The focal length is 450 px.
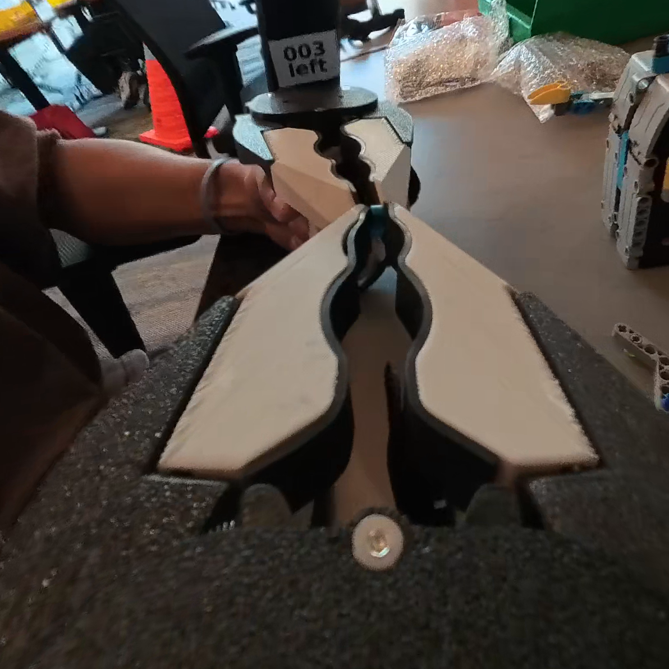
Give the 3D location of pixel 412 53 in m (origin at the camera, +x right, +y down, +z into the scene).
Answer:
(0.097, -0.350, 0.501)

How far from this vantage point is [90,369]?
445mm

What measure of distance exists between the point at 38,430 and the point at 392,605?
0.37 m

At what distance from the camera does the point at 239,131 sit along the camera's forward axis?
8.61 inches

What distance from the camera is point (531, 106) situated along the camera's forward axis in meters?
0.38

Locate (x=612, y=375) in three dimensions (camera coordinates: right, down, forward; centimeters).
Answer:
(4.8, 0.7, 7.5)

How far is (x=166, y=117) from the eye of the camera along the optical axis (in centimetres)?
222.8

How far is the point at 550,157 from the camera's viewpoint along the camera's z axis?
0.35 m

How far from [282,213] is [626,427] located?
0.24 m

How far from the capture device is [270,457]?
7.0 cm

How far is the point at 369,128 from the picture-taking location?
0.21 metres

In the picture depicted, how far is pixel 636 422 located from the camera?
0.222 feet

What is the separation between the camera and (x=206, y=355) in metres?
0.09

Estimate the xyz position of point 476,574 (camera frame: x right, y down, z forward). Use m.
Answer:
(0.016, 0.025, 0.053)

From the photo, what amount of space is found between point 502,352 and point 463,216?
28.6cm

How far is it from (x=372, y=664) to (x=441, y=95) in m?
0.55
